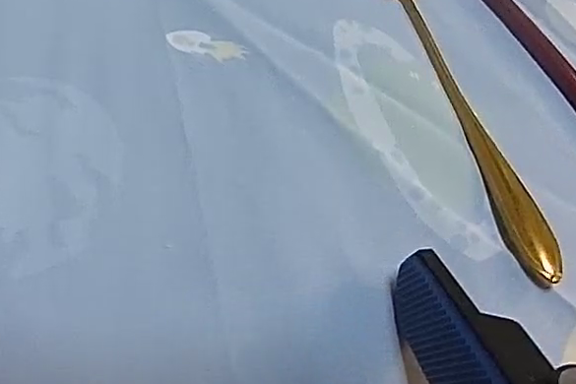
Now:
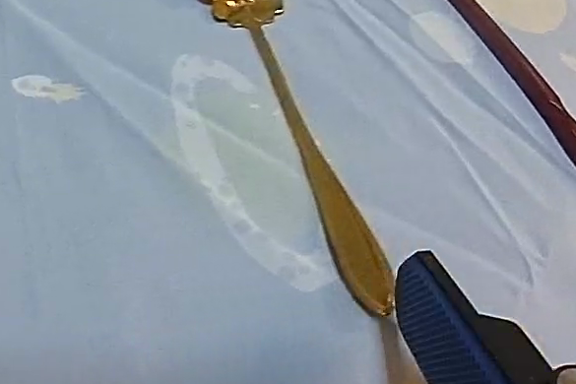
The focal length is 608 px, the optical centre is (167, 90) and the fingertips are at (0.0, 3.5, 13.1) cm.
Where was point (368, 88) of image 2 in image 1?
[515, 66]
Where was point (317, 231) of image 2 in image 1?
[483, 202]
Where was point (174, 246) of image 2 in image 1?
[352, 211]
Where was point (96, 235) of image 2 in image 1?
[271, 197]
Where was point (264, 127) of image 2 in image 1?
[425, 96]
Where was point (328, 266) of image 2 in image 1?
[495, 236]
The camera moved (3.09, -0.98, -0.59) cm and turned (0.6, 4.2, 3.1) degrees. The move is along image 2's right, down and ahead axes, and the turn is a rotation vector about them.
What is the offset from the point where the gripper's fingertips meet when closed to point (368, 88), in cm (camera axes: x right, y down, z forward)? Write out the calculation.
Same point in image 1: (515, 66)
Lens distortion: too large to triangulate
Estimated depth ≈ 16.7 cm
Right of the camera ≈ 5.7 cm
Down from the camera ≈ -0.1 cm
Offset = (right, down, depth) − fingertips = (5.7, -0.1, 16.7) − (0.0, 3.5, 13.1) = (5.7, -3.6, 3.6) cm
Is that point where the fingertips would close? no
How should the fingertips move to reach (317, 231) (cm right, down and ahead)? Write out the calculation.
Same point in image 1: (483, 202)
Lens distortion: too large to triangulate
Estimated depth ≈ 13.8 cm
Right of the camera = (x − centre x) × depth / focal length = (317 − 167) × 13.8 / 608 = 3.4 cm
Down from the camera = (y − centre y) × depth / focal length = (231 − 90) × 13.8 / 608 = 3.2 cm
Offset = (right, down, depth) − fingertips = (3.4, 3.2, 13.8) − (0.0, 3.5, 13.1) = (3.4, -0.3, 0.7) cm
Is that point where the fingertips would close? maybe
